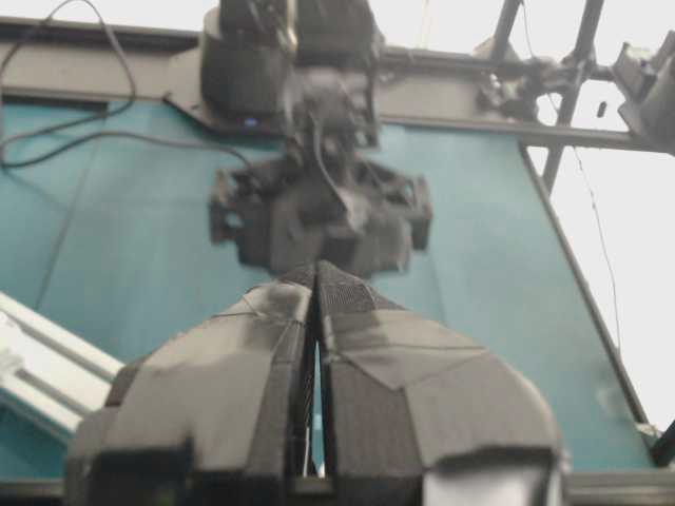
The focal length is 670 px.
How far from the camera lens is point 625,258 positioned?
65.9cm

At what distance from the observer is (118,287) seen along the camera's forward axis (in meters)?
0.550

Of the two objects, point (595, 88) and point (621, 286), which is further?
point (595, 88)

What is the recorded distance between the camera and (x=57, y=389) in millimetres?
445

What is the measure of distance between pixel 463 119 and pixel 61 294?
0.497m

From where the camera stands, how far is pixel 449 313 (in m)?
0.575

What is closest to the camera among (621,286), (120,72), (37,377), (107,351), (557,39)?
(37,377)

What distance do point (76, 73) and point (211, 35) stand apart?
19.3 cm

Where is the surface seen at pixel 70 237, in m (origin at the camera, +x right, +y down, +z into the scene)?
(-0.224, 0.000, 0.584)

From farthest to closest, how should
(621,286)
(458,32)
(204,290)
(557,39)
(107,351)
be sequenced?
(458,32) → (557,39) → (621,286) → (204,290) → (107,351)

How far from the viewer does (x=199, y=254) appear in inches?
23.14

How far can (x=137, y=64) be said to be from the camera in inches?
31.74

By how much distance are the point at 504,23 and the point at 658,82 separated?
0.668ft

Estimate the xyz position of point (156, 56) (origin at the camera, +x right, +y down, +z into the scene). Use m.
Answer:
(-0.210, -0.224, 0.829)

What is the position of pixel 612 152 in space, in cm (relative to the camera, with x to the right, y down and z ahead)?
(34.6, -10.3, 81.3)

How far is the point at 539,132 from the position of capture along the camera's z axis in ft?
2.634

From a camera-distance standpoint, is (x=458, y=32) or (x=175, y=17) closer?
(x=175, y=17)

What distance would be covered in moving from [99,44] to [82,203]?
307mm

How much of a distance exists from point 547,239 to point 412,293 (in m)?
0.171

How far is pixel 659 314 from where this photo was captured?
602mm

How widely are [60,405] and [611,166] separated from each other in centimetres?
64.8

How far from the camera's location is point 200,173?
2.192ft
